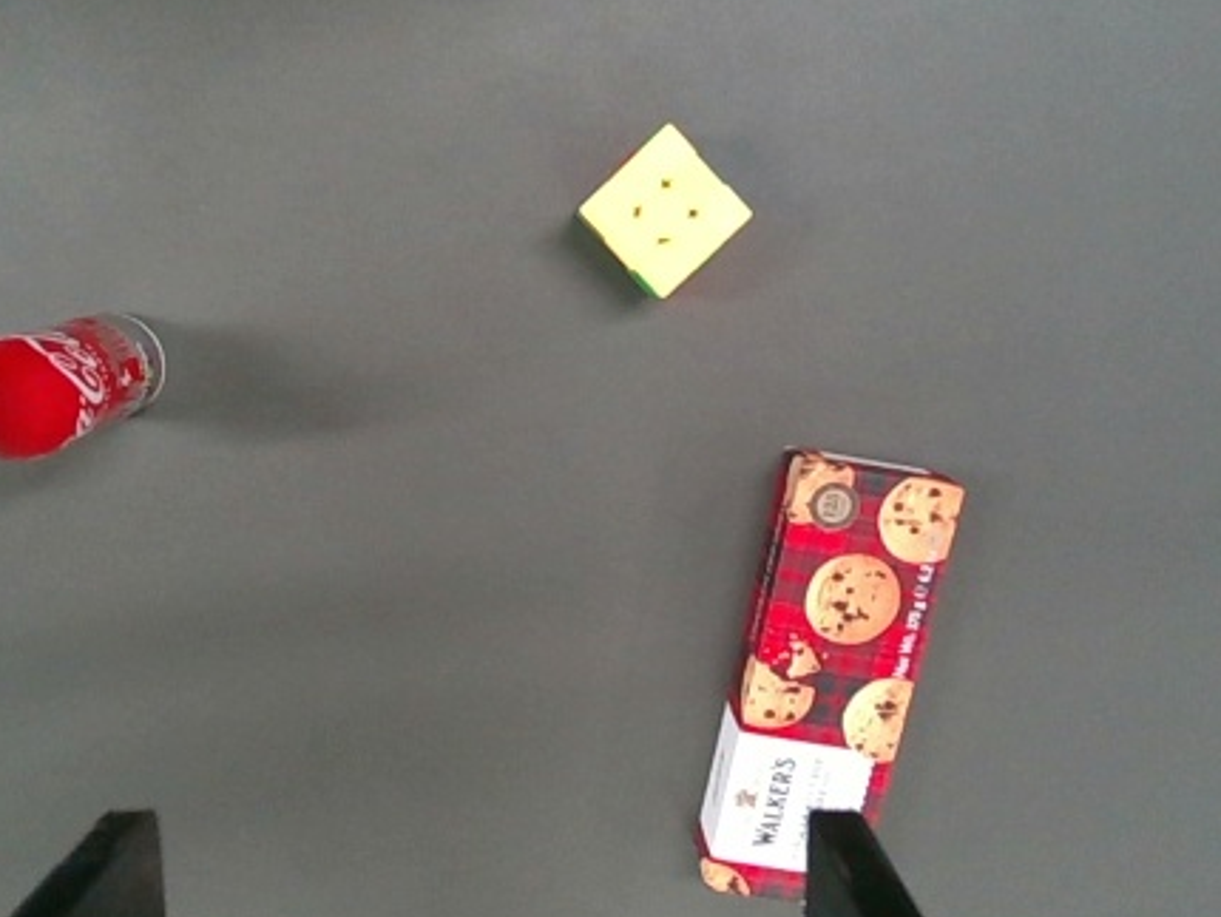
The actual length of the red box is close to 238 millimetres.
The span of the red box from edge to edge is 90 millimetres.
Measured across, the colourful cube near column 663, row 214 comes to 56 millimetres.
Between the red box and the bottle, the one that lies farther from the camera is the red box.
